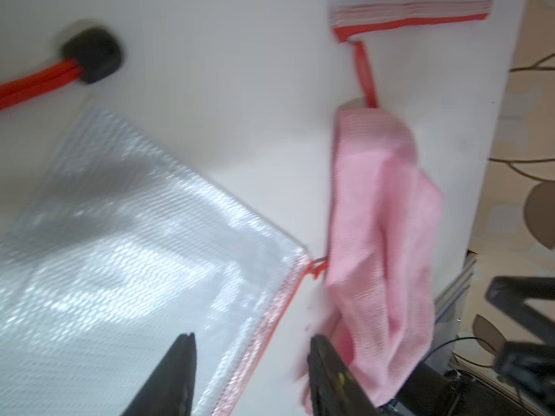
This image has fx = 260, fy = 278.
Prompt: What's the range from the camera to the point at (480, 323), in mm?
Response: About 618 mm

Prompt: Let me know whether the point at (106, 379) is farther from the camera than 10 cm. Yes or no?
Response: Yes

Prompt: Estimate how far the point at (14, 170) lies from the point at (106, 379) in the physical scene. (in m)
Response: About 0.108 m

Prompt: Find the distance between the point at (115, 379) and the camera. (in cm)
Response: About 13.6 cm

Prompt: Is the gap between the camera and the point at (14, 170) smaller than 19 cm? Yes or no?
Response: Yes

